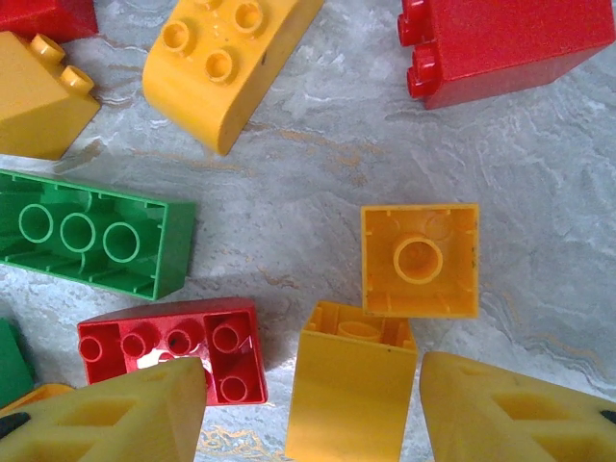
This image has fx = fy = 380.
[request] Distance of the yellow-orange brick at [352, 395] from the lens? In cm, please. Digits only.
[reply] 9.9
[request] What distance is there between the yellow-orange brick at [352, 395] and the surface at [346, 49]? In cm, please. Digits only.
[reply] 10.6
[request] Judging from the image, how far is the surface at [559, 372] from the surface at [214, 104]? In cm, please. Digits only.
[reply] 13.9
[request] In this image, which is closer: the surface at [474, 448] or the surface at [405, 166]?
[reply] surface at [474, 448]
